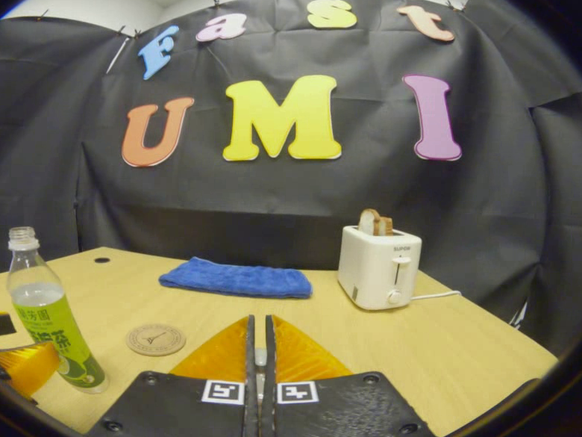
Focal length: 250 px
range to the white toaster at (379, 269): 44.6 cm
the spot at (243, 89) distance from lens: 72.2 cm
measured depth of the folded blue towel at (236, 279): 57.9 cm
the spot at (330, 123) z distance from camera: 67.7 cm
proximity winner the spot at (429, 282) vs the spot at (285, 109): the spot at (429, 282)
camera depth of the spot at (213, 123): 74.9 cm
